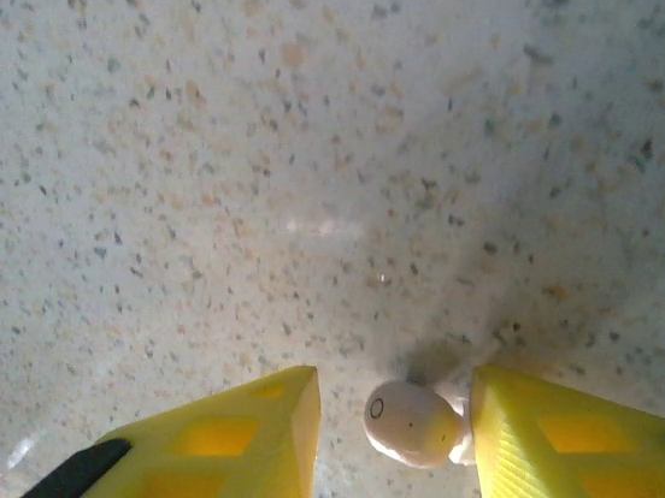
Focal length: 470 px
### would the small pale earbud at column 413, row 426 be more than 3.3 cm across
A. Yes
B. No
B.

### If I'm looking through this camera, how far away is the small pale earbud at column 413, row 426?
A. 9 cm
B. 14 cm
A.

